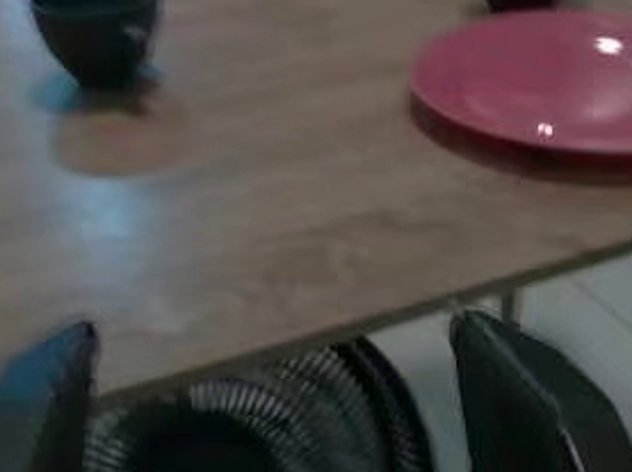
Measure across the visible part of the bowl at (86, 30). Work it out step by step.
Actual size ≈ 7.8 cm
Opposite edges: (39, 30), (156, 30)
Size in pixels = 156 − 39 = 117 px
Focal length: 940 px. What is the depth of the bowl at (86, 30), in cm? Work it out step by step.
Distance = focal length × actual size ÷ size in pixels = 940 × 7.8 ÷ 117 = 62.7 cm
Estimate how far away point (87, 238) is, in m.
0.494
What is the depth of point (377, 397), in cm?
66.4
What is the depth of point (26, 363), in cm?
9.8
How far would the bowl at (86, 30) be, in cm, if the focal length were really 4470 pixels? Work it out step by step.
Distance = focal length × actual size ÷ size in pixels = 4470 × 7.8 ÷ 117 = 298.0 cm
